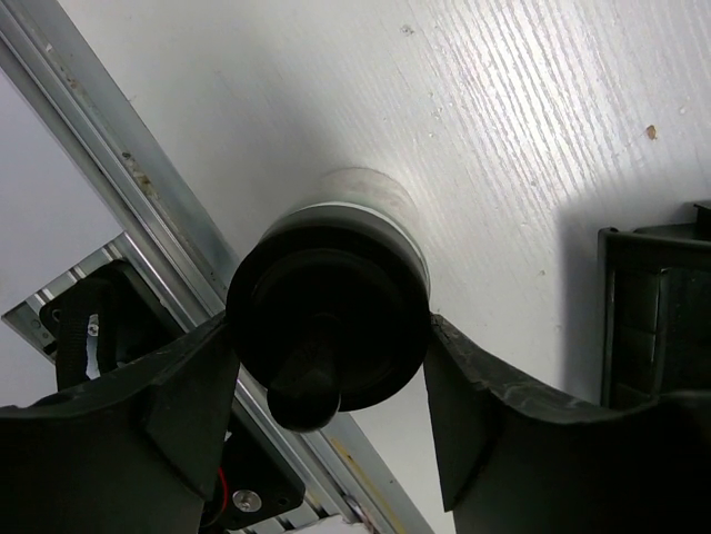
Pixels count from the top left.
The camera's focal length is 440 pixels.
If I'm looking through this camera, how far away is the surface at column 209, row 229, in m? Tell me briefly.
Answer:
In this image, the depth of the surface at column 209, row 229 is roughly 0.241 m.
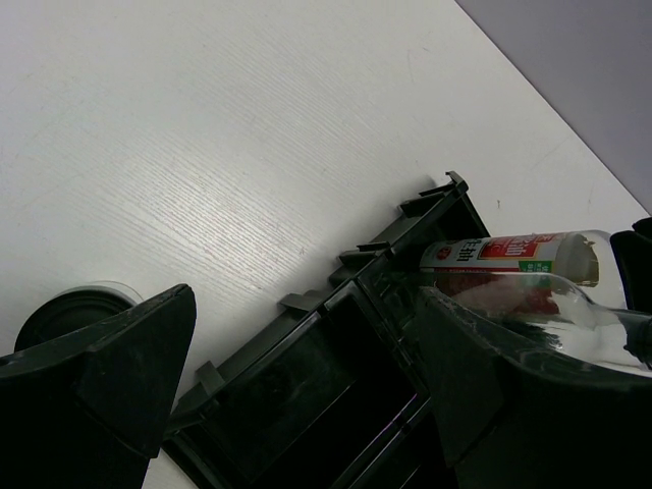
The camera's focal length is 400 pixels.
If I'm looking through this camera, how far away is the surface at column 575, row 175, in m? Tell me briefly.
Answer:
In this image, the depth of the surface at column 575, row 175 is roughly 0.537 m.
